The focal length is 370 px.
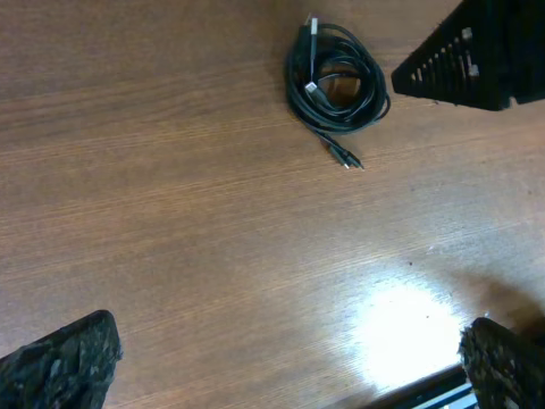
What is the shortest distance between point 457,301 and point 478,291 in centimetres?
3.2

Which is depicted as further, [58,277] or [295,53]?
[295,53]

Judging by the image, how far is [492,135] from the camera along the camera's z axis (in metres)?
0.404

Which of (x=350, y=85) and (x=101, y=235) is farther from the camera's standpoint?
(x=350, y=85)

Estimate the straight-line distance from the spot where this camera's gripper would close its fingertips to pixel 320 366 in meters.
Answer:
0.292

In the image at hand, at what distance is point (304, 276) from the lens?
350 millimetres

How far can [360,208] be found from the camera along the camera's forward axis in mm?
364

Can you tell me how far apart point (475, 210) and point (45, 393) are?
1.403 ft

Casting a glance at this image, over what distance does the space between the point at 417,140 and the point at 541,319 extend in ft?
0.928

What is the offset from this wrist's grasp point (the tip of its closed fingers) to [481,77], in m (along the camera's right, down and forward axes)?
(0.116, -0.107, 0.109)

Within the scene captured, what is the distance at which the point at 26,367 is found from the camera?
0.219ft

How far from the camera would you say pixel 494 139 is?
405mm

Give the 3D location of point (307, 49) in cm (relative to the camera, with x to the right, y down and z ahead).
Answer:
(3.2, -13.9, 32.8)

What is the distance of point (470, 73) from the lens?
0.217m

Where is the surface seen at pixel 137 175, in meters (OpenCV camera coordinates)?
(-0.110, -0.024, 0.312)

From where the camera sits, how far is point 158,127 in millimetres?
315

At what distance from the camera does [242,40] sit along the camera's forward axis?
1.087 feet

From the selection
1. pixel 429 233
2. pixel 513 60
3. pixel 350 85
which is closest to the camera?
pixel 513 60

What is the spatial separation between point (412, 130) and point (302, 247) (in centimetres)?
17.0

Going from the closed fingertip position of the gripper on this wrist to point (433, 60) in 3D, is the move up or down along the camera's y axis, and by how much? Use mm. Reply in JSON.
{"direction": "up", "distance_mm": 127}

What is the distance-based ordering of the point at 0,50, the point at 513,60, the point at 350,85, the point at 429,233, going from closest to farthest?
the point at 513,60
the point at 0,50
the point at 350,85
the point at 429,233

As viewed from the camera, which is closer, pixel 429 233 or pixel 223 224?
pixel 223 224

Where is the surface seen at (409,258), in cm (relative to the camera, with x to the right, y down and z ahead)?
(14.5, 5.7, 37.9)

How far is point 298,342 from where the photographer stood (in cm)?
35.0

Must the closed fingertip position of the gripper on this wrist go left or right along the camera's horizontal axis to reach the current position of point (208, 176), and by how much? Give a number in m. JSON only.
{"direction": "left", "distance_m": 0.061}

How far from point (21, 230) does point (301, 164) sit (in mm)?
232

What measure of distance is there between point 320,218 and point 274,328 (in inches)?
4.41
